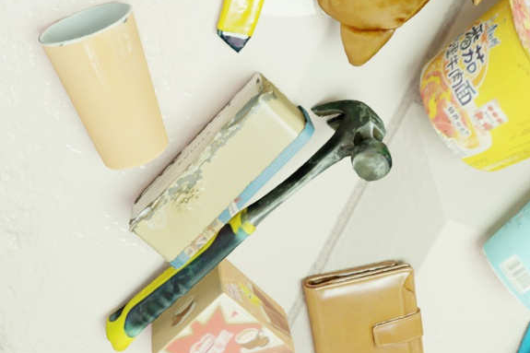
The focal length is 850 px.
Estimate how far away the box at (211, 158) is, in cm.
71.4
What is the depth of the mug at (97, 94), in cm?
69.3
